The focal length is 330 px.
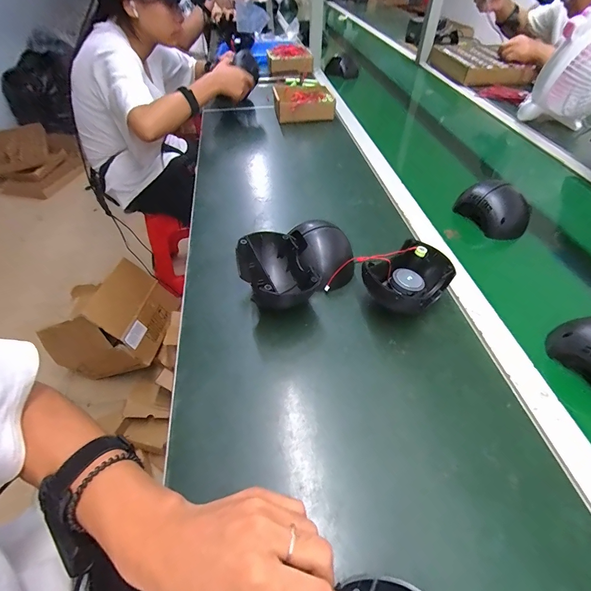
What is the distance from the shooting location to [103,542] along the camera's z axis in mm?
248

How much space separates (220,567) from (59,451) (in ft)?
0.662

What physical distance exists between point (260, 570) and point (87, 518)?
156 mm

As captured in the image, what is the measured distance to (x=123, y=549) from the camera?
241mm

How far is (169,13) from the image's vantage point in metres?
0.886

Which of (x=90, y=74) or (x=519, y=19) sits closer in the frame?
(x=90, y=74)

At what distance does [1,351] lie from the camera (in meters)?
0.281

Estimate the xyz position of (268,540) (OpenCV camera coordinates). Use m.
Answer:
(-0.018, 0.161, 0.217)

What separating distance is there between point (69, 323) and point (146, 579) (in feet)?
3.206

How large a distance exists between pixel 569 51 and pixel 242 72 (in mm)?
783

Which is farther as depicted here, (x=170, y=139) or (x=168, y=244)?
(x=168, y=244)

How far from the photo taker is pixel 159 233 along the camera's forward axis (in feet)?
4.257

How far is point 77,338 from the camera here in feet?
3.431

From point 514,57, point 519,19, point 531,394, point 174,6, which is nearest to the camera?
point 531,394

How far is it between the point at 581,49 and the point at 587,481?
3.151ft

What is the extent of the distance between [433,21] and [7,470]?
169.6 cm

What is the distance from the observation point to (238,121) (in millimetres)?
916

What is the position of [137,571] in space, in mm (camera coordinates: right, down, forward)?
(-111, 195, 233)

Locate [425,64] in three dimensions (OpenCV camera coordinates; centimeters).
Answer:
(52.4, -93.3, 133.7)

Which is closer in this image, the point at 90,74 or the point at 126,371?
the point at 90,74

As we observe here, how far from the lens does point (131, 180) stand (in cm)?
105.6

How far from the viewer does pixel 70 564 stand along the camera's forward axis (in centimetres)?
28.6

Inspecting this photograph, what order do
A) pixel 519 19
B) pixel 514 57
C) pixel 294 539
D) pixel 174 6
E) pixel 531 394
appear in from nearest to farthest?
1. pixel 294 539
2. pixel 531 394
3. pixel 174 6
4. pixel 514 57
5. pixel 519 19
